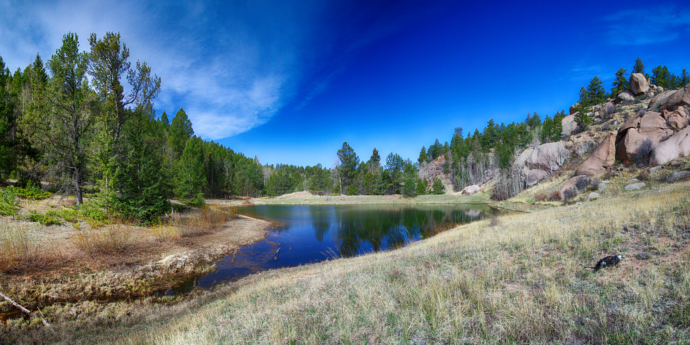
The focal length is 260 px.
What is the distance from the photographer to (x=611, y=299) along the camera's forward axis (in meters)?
3.84

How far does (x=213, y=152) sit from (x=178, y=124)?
1029 centimetres

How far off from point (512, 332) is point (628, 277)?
333cm

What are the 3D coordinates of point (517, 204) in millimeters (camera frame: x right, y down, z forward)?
(28210, 5174, 41185)

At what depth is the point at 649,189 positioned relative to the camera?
68.7 ft

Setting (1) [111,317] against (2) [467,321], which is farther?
(1) [111,317]

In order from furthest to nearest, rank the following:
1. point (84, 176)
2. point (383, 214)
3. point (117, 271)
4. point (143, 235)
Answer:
point (383, 214), point (84, 176), point (143, 235), point (117, 271)

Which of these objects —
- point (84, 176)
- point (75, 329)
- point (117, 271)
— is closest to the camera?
point (75, 329)

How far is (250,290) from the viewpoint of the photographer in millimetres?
8935

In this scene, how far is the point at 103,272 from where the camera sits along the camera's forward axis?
36.8 ft

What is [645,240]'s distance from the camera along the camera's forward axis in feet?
21.8

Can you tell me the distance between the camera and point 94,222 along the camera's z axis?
611 inches

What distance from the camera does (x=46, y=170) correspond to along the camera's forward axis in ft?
58.5

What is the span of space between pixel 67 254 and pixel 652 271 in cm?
1876

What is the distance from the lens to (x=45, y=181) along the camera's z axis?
20764 millimetres

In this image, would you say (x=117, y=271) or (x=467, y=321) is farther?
(x=117, y=271)

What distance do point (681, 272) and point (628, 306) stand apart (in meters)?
1.92

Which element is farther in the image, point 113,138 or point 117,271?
point 113,138

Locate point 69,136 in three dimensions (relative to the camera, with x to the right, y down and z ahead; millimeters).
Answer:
(-18826, -2425, 18858)

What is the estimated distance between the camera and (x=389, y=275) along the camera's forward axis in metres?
7.17

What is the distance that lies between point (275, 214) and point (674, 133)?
54634 mm

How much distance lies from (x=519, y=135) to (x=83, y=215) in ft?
305

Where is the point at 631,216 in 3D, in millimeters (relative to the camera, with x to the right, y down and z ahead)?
(10572, 1639, 9154)
